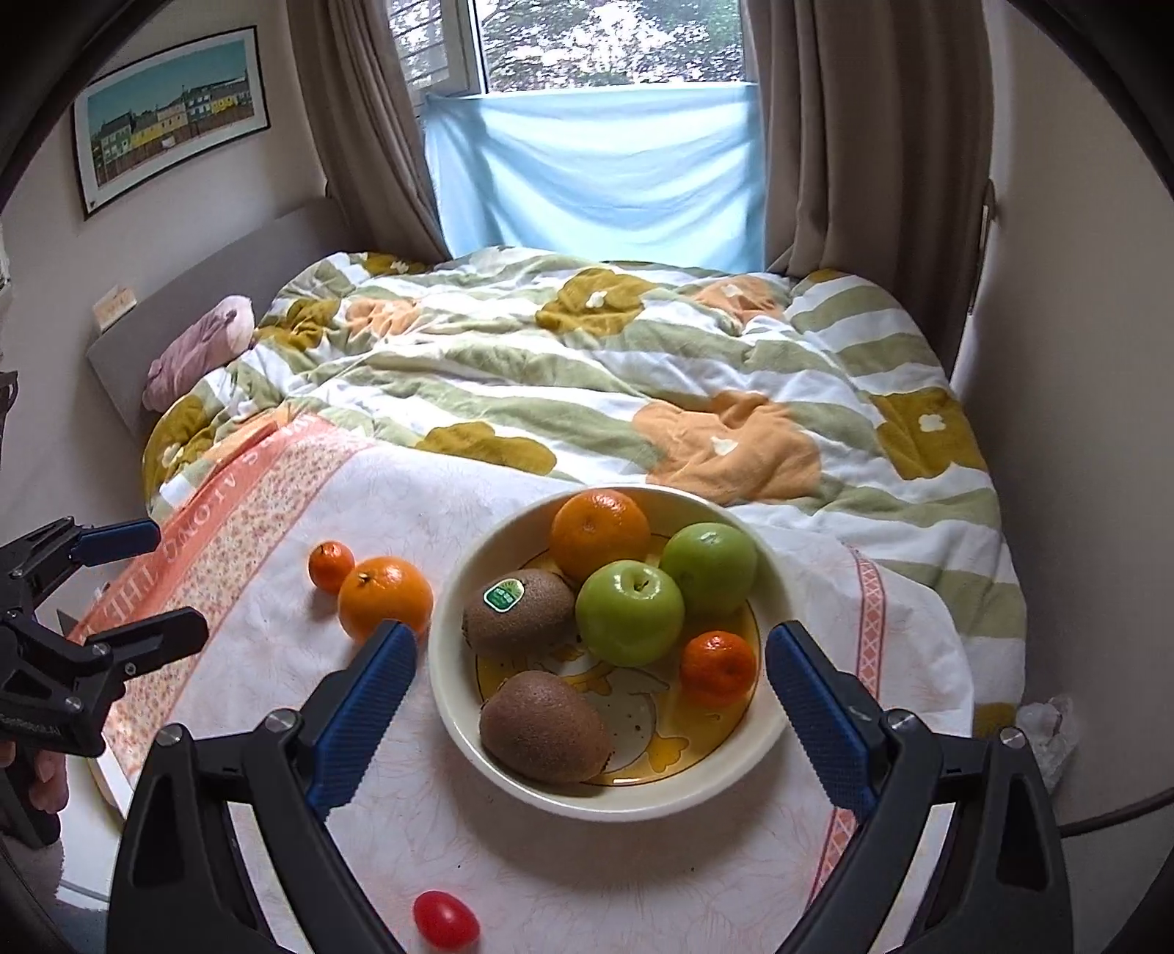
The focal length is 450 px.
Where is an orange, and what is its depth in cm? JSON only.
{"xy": [601, 528], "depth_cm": 24.6}
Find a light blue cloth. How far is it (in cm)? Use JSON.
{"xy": [613, 173], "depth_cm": 112.8}
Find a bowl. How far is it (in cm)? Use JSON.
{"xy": [695, 753], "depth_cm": 19.6}
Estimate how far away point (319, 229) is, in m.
1.193
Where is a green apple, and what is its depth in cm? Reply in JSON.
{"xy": [629, 607], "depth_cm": 20.4}
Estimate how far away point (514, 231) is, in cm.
136.2
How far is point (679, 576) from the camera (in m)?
0.231
